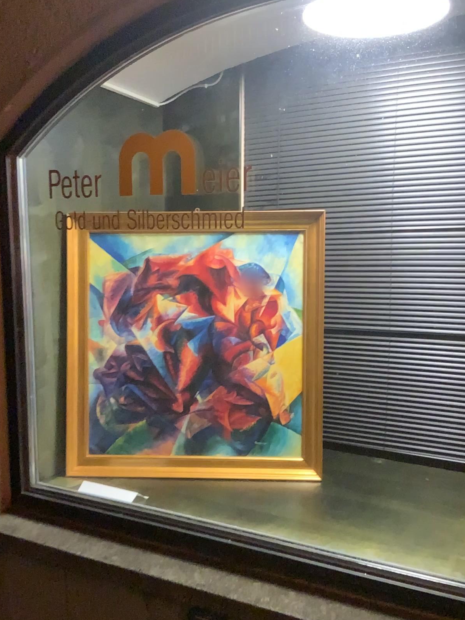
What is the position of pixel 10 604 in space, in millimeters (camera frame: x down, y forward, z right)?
(926, 1953, -697)

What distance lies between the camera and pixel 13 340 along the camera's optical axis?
189cm

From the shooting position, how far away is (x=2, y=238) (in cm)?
186

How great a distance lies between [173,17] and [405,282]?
0.86 metres

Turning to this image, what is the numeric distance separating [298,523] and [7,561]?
3.03ft

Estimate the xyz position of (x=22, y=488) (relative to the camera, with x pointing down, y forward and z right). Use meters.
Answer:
(0.56, 1.94, -0.66)

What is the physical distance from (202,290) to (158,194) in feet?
1.23

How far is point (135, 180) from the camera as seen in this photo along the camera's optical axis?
6.90ft

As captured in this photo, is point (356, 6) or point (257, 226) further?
point (356, 6)

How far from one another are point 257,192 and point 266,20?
58 centimetres

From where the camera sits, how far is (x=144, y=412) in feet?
7.12

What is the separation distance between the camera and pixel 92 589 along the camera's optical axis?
1777mm

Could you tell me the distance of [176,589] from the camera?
62.5 inches

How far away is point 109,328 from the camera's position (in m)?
2.17

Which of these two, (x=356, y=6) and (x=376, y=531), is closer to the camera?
(x=376, y=531)

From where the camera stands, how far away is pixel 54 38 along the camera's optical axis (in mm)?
1668

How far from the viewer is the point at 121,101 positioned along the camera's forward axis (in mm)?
2360

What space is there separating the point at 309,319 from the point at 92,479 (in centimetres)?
99

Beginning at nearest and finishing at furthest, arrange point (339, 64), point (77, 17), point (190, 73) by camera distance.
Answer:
point (77, 17)
point (339, 64)
point (190, 73)

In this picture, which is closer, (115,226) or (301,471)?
(301,471)

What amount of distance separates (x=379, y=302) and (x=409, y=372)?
17 cm

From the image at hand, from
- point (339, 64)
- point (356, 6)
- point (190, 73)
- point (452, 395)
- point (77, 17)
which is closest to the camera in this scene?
point (452, 395)

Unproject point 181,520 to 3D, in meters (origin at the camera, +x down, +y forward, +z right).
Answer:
(0.58, 1.72, -0.14)
